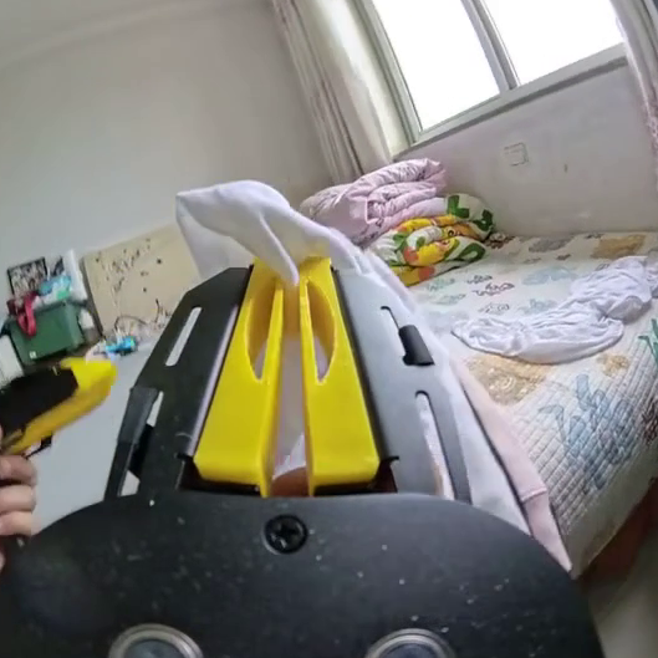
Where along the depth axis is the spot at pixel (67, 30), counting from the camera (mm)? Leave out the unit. 1682
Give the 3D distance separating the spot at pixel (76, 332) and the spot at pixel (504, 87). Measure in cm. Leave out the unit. 295.5
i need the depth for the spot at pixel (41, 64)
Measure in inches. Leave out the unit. 67.4
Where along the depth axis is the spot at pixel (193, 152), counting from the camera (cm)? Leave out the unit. 237.2
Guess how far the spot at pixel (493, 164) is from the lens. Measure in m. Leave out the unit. 1.449
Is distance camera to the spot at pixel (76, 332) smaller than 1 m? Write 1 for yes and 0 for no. 0
